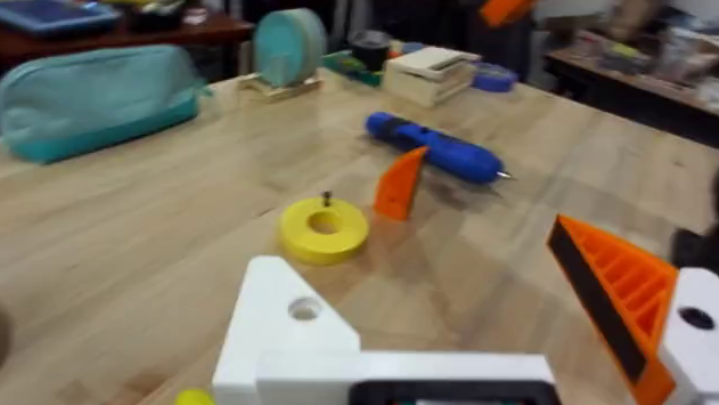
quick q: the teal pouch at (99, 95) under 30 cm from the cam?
No
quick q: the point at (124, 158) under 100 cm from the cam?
Yes
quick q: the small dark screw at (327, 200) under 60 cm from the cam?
Yes
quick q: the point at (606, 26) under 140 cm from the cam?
No
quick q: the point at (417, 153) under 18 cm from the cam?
No
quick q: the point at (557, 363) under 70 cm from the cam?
Yes
